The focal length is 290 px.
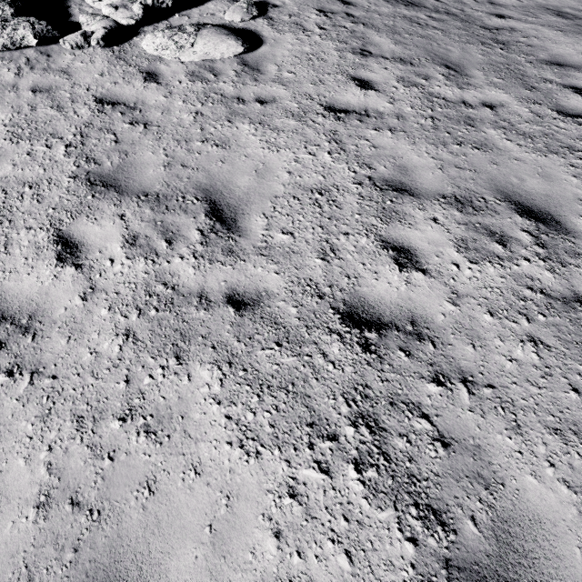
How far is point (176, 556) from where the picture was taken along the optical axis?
209 cm

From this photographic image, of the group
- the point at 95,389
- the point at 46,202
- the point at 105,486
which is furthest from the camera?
the point at 46,202

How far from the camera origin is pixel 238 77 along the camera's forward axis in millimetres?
5758

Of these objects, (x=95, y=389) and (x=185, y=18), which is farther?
(x=185, y=18)

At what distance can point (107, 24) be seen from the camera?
6.27 meters

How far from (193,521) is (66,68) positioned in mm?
7959

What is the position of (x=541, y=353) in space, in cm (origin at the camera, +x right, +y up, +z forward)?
(242, -60, 282)

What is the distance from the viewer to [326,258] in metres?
3.52

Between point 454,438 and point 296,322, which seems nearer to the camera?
point 454,438

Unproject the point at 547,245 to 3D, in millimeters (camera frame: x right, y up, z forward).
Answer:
(3109, 545, 3521)

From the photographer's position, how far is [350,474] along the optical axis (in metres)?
2.29

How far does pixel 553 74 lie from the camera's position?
6.00 metres

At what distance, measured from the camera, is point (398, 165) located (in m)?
4.36

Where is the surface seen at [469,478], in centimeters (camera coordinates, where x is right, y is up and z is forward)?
(139, -146, 226)

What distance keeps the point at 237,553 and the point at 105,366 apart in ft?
6.61

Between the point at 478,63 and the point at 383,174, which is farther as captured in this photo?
the point at 478,63

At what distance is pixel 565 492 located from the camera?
2191 millimetres

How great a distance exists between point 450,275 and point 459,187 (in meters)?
1.56

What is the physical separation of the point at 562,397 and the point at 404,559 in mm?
1947

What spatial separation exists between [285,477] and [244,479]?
12.8 inches

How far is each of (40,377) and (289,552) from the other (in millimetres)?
2743

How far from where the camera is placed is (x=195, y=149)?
184 inches

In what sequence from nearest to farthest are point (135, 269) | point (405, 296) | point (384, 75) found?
point (405, 296) < point (135, 269) < point (384, 75)
